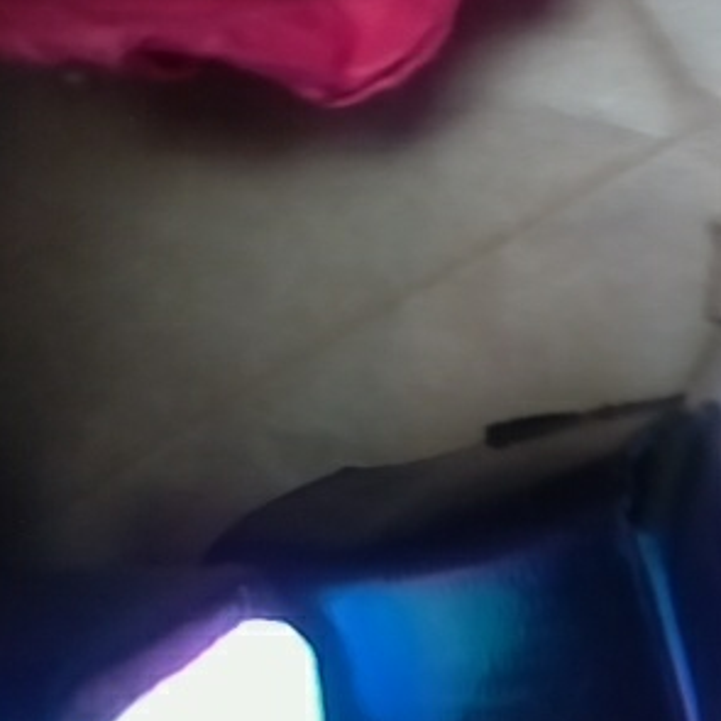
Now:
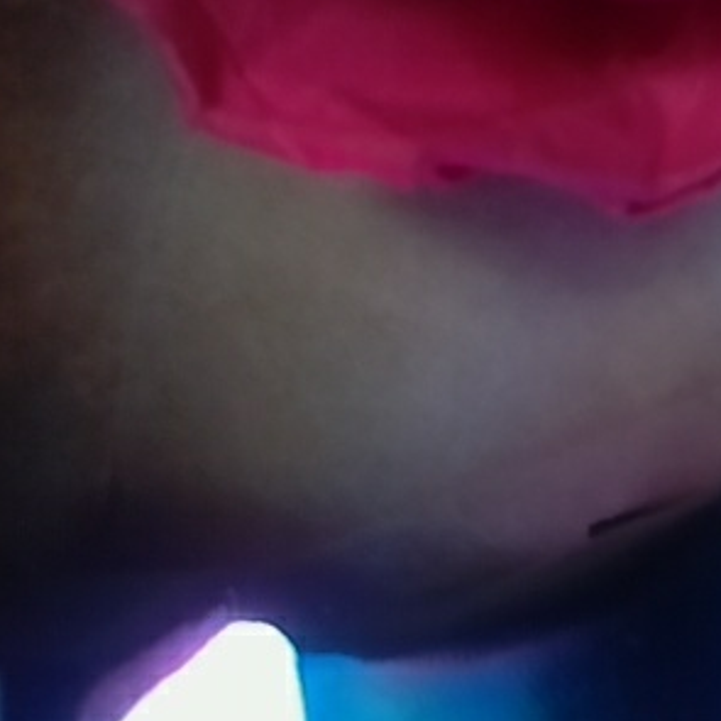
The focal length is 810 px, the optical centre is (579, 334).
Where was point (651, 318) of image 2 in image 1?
[400, 218]
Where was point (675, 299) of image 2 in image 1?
[418, 199]
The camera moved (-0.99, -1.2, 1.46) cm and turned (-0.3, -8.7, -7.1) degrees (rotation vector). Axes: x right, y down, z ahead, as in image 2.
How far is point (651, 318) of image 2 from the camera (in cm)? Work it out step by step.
Same point in image 1: (400, 218)
Lens distortion: small
Corrected for the turn = (400, 218) rotated by (0.3, 8.7, 7.1) degrees = (541, 203)
Shift in y = 203 - 318 = -115 px
Pixels from centre = 203 - 334 = -131 px
Depth = (focal length × move down - pixels from centre × move ahead) / shift = (810 × (-1.2) - (-131) × 1.46) / (-115) = (-972 - (-191.26)) / (-115) = -780.74 / (-115) = 6.8 cm
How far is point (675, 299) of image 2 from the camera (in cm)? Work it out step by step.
Same point in image 1: (418, 199)
Lens distortion: small
Corrected for the turn = (418, 199) rotated by (0.3, 8.7, 7.1) degrees = (560, 186)
Shift in x = 560 - 675 = -115 px
Pixels from centre = 560 - 579 = -19 px
Depth = (focal length × move right - pixels from centre × move ahead) / shift = (810 × (-0.99) - (-19) × 1.46) / (-115) = (-801.9 - (-27.74)) / (-115) = -774.16 / (-115) = 6.7 cm
